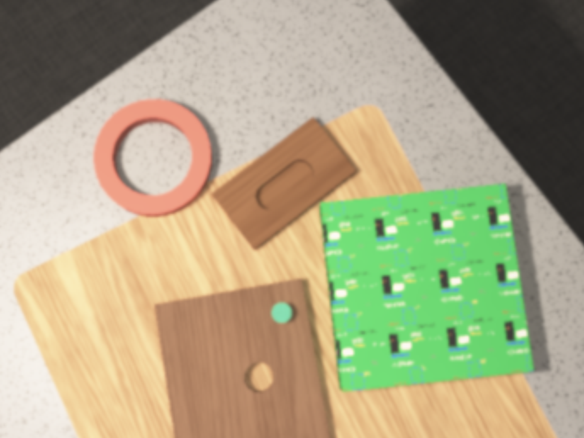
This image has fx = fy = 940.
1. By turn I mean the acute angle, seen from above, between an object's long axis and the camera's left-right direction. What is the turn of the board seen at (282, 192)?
38°.
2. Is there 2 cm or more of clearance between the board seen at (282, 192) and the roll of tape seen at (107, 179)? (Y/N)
N.
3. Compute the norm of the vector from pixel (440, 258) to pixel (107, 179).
32 cm.
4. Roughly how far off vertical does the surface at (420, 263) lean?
90°.
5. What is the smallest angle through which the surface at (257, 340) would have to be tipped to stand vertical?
90°.
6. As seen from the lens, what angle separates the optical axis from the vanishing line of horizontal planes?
83°.
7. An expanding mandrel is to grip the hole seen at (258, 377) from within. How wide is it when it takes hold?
3 cm.
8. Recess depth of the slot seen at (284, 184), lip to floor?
1 cm.
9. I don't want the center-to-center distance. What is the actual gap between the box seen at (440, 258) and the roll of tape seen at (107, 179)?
11 cm.
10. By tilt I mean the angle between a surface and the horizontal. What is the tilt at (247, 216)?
0°.
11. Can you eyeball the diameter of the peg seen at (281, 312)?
2 cm.
